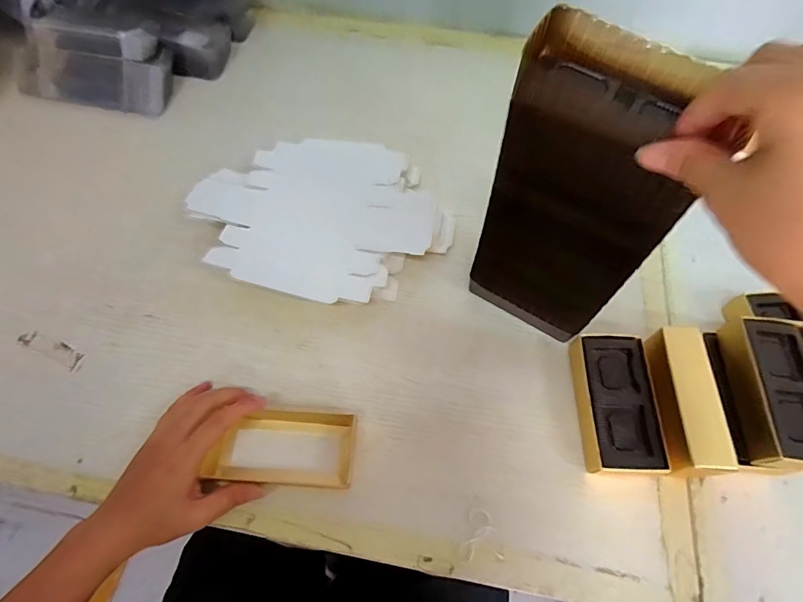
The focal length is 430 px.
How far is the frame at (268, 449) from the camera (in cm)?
36.4
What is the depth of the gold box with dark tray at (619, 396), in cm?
37.6
